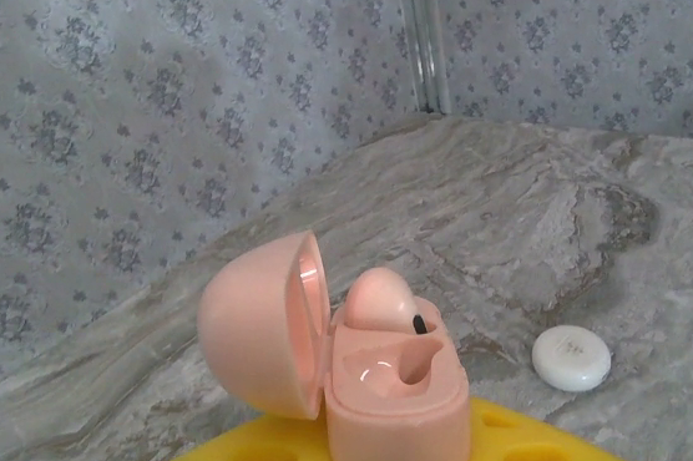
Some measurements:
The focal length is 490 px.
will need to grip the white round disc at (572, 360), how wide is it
4.8 cm.
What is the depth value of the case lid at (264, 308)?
6.4 cm.
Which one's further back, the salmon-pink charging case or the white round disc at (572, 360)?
The white round disc.
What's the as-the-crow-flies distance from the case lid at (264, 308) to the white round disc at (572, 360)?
29.0 cm.
